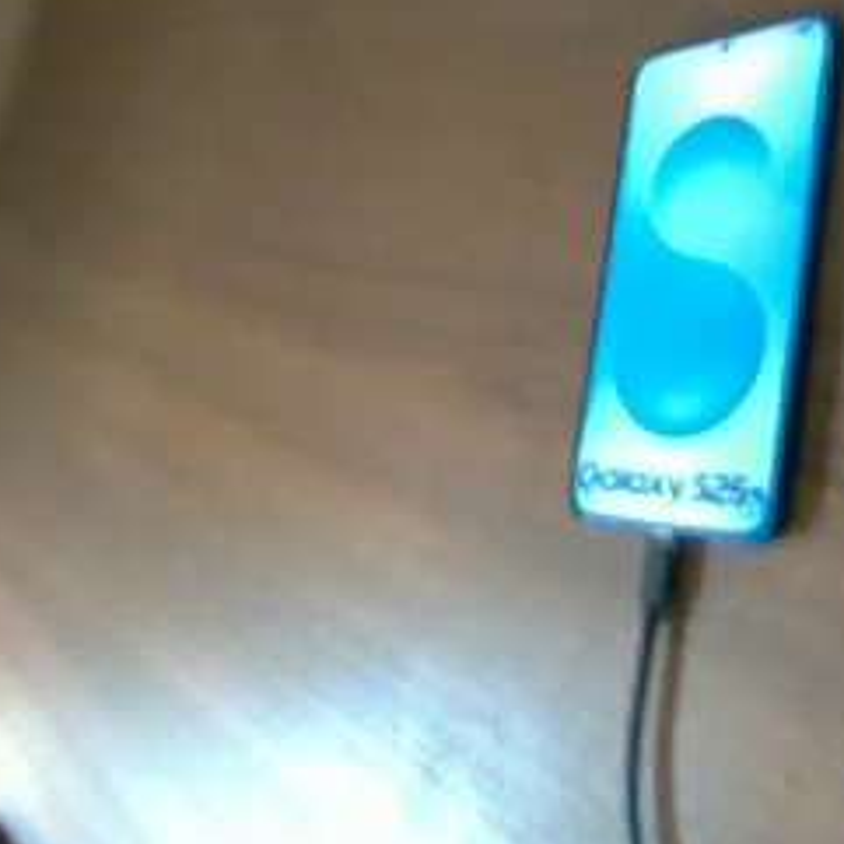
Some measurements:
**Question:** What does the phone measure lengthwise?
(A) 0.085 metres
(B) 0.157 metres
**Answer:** (B)

